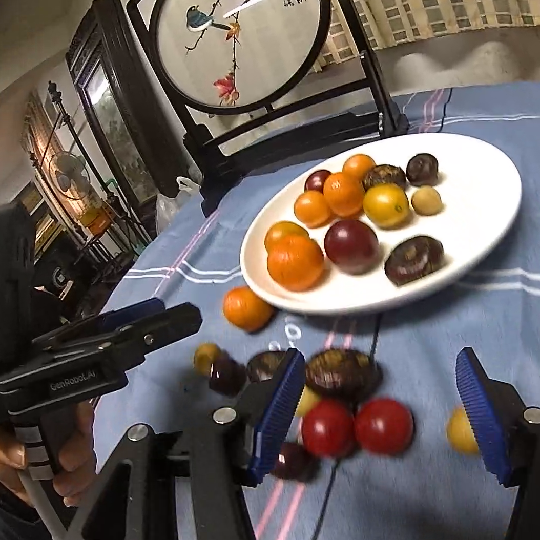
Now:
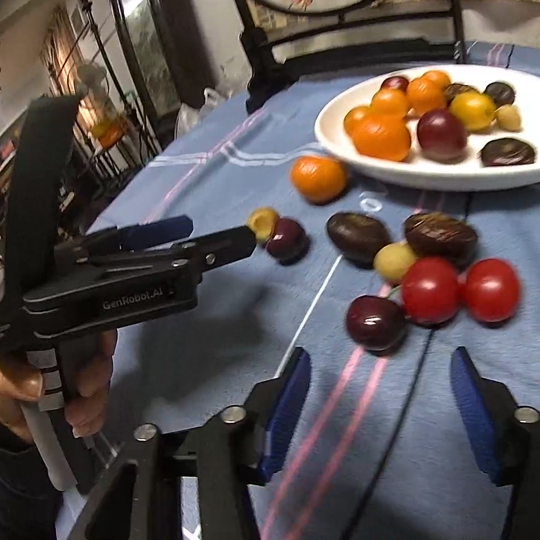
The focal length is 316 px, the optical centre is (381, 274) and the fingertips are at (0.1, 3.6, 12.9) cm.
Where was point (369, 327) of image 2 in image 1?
[281, 463]
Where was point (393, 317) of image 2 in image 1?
[301, 453]
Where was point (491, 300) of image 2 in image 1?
[381, 439]
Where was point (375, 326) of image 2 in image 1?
[284, 463]
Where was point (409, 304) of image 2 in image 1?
[308, 445]
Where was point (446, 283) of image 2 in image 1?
[339, 425]
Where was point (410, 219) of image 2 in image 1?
[308, 362]
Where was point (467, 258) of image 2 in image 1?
[364, 394]
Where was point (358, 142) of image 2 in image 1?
[271, 272]
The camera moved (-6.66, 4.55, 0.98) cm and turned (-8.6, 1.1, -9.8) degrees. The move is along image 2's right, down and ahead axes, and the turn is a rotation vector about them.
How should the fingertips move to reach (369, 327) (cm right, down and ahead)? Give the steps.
In image 1: (281, 463)
Lens distortion: too large to triangulate
Depth by eye ≈ 13.8 cm
Right of the camera = (x - centre x) * depth / focal length = (369 - 381) * 13.8 / 316 = -0.5 cm
Down from the camera = (y - centre y) * depth / focal length = (327 - 274) * 13.8 / 316 = 2.3 cm
From the fingertips = (right, down, depth) - fingertips = (-0.5, 2.3, 13.8) - (0.1, 3.6, 12.9) = (-0.6, -1.3, 0.9) cm
Between the fingers? maybe
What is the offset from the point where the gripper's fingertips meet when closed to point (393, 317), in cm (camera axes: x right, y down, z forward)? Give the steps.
In image 1: (301, 453)
Lens distortion: too large to triangulate
Depth by eye ≈ 14.1 cm
Right of the camera = (x - centre x) * depth / focal length = (393 - 381) * 14.1 / 316 = 0.5 cm
Down from the camera = (y - centre y) * depth / focal length = (317 - 274) * 14.1 / 316 = 1.9 cm
From the fingertips = (right, down, depth) - fingertips = (0.5, 1.9, 14.1) - (0.1, 3.6, 12.9) = (0.4, -1.7, 1.2) cm
Between the fingers? no
